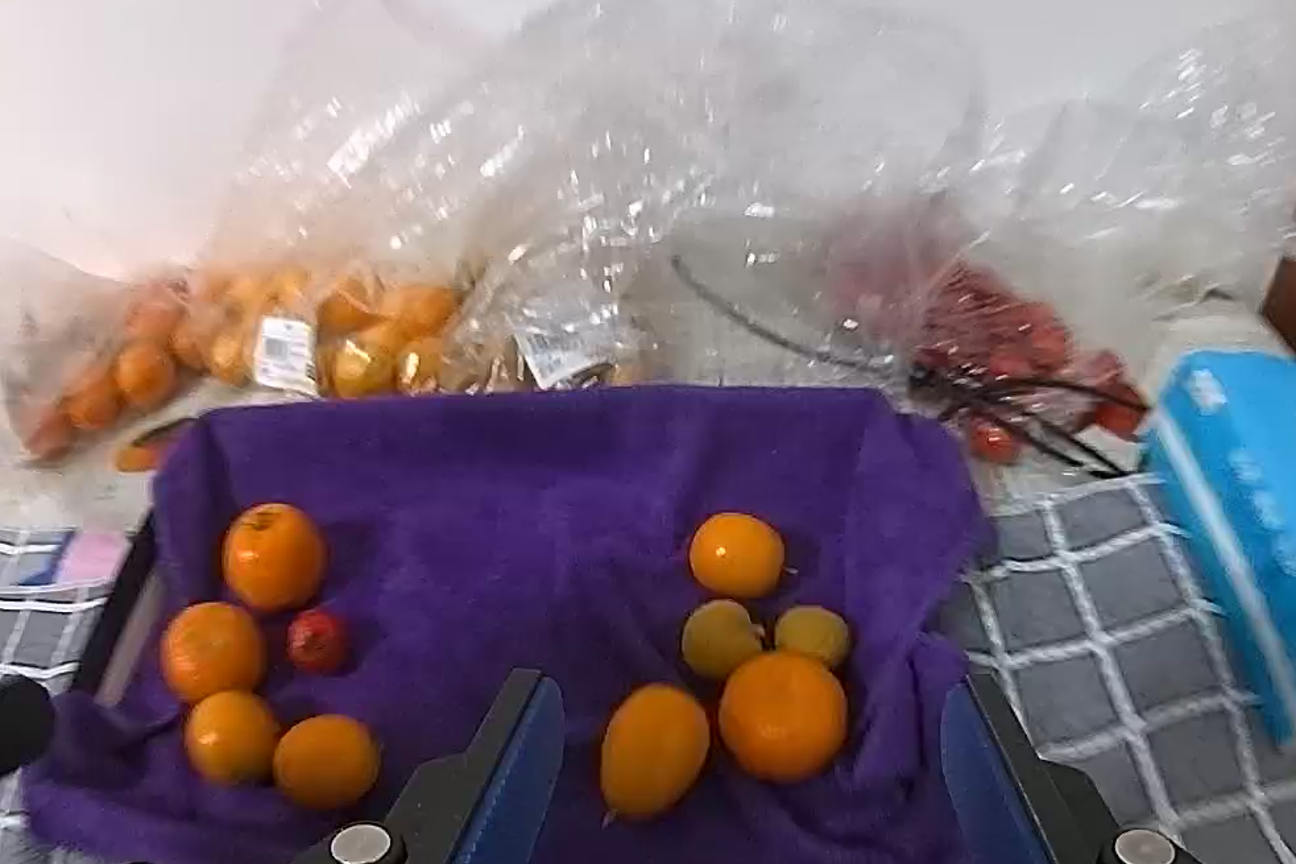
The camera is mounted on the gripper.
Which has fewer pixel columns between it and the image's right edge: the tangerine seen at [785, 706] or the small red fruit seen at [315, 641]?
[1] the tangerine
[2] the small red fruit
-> [1]
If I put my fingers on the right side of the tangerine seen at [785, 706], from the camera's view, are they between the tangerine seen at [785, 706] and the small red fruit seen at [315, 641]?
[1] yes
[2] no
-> [2]
